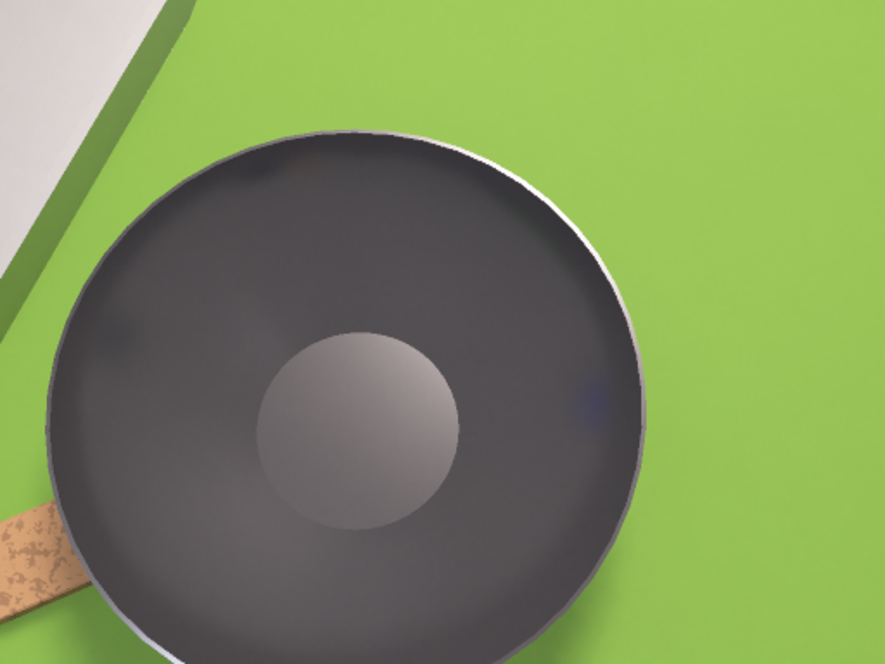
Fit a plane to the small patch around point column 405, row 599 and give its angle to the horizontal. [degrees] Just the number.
34
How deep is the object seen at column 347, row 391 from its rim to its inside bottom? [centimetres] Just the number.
5.4
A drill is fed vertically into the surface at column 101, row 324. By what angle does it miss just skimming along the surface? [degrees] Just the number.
38
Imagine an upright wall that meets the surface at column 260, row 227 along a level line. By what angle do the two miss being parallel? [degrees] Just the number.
51
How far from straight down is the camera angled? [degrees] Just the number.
19
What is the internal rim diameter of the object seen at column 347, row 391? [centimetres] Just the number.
21.3
